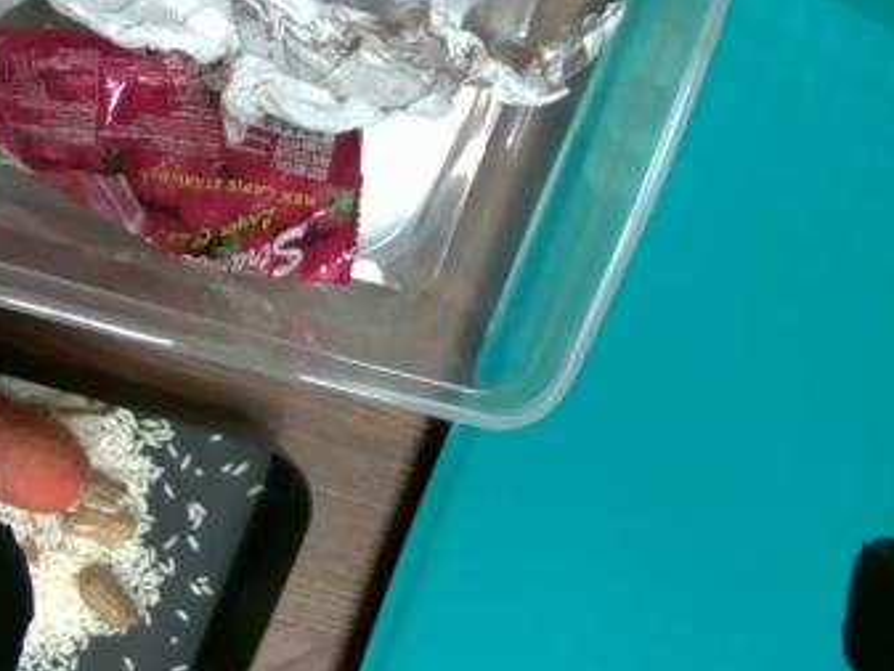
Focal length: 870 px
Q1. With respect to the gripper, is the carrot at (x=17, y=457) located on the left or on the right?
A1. left

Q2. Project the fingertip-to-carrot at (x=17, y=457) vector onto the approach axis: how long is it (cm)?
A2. 14.4cm

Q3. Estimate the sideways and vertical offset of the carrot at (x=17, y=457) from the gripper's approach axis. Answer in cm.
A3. left 13.2cm, down 10.1cm

